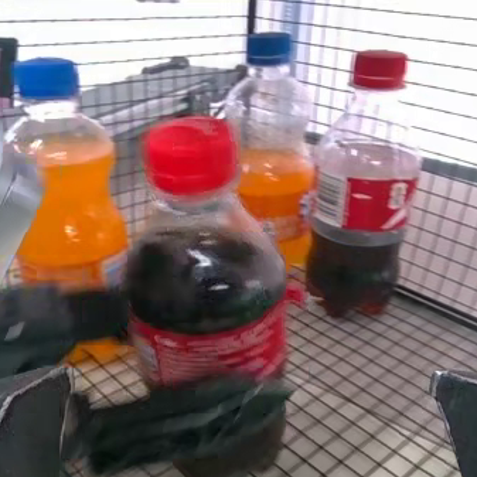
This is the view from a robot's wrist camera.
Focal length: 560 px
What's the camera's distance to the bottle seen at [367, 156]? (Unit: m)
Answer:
0.316
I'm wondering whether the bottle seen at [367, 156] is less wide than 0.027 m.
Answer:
no
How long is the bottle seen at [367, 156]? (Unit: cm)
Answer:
15.1
